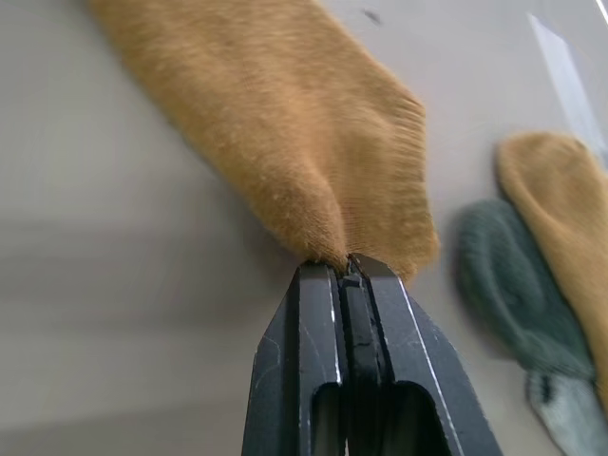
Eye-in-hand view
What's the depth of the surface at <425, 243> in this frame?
119 mm.
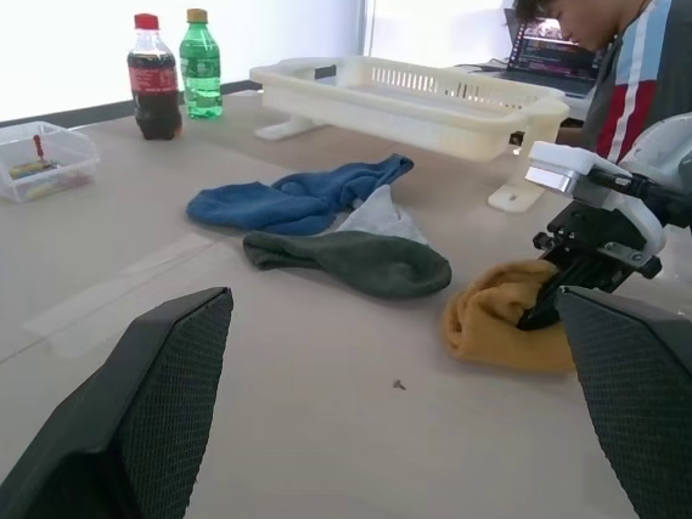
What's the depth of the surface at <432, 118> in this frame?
481 mm.
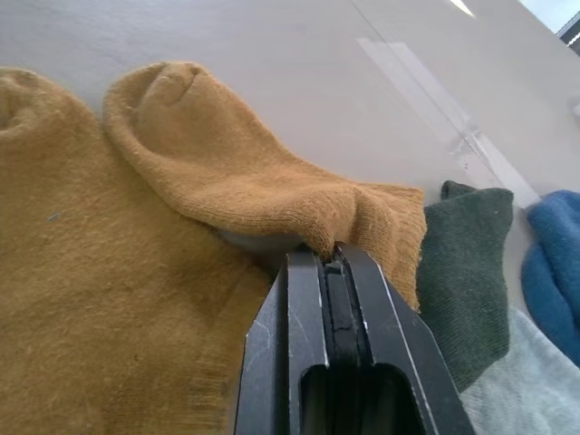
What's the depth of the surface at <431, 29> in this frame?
377 mm.
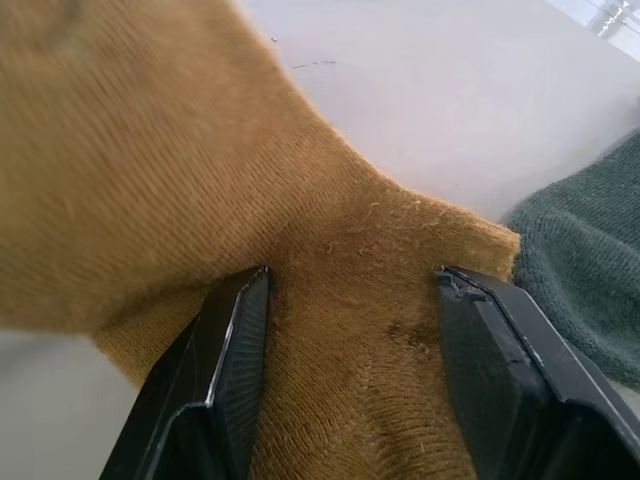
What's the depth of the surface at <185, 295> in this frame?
87 mm.
